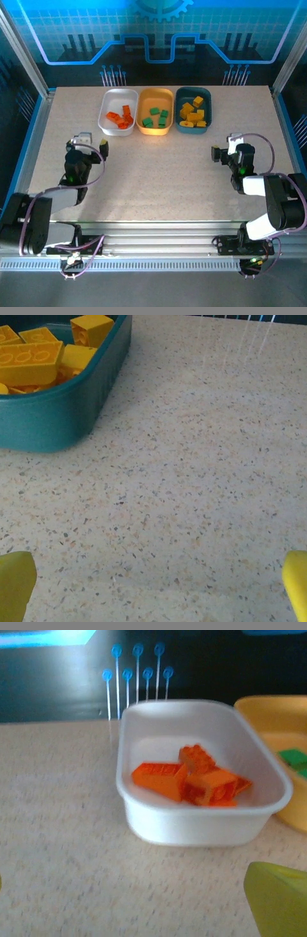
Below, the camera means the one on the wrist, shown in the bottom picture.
the white tray at pixel [200, 815] measured width: 16.5 centimetres
farther from lens, the white tray at pixel [200, 815] or the orange-yellow tray at pixel [290, 716]: The orange-yellow tray
the white tray at pixel [200, 815] distance from the orange-yellow tray at pixel [290, 716]: 32.0 centimetres
